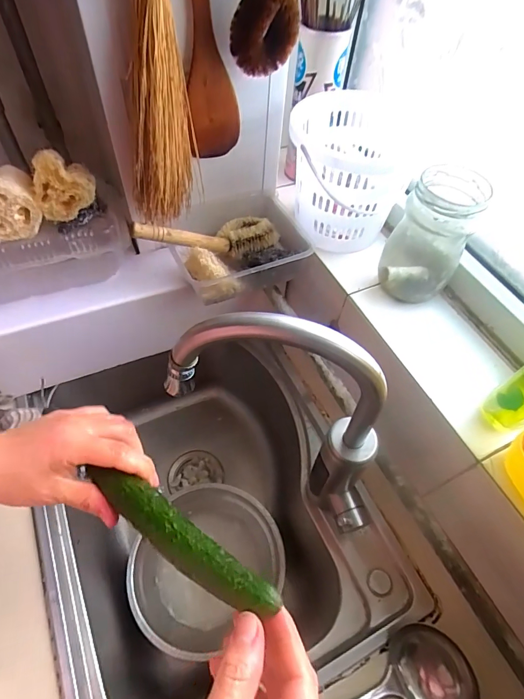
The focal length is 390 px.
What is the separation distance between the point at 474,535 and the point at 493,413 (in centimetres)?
18.6

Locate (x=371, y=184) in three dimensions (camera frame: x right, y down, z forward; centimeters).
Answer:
(13.0, -19.6, 46.6)

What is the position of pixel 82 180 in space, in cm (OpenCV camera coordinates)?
(-21.4, -20.1, 46.6)

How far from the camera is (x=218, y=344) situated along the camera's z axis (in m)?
0.84

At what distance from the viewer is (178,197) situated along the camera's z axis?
19.93 inches

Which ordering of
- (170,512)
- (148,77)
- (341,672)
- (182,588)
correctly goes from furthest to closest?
(182,588), (341,672), (148,77), (170,512)

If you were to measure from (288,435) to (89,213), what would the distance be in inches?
21.96

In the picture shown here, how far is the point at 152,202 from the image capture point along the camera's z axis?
1.581 ft

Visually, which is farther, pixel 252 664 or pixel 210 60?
pixel 210 60

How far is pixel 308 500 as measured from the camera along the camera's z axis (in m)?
0.57

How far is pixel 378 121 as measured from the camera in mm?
544

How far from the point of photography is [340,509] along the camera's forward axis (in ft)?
1.59

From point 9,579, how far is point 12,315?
0.33 metres

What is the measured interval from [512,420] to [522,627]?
0.816 ft

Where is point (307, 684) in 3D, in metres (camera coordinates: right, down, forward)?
(0.025, 0.182, 0.212)

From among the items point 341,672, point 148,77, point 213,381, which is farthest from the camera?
point 213,381

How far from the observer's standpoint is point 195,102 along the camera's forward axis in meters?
0.46

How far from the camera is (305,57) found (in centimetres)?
51.1

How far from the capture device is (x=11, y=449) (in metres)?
0.30

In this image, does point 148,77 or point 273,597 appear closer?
point 273,597

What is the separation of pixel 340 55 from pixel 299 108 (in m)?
0.09

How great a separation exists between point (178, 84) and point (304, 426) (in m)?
0.49

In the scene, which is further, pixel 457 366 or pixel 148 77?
pixel 457 366
